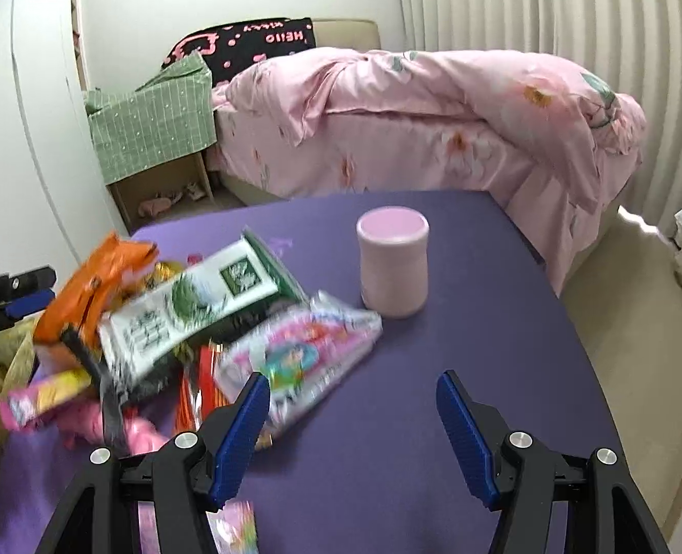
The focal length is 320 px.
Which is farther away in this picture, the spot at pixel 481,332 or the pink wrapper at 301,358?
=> spot at pixel 481,332
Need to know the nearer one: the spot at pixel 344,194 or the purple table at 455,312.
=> purple table at 455,312
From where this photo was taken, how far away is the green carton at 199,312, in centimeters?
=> 21.8
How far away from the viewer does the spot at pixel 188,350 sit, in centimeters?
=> 20.0
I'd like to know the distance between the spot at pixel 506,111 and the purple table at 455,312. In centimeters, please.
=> 27.9
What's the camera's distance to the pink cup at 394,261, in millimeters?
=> 206
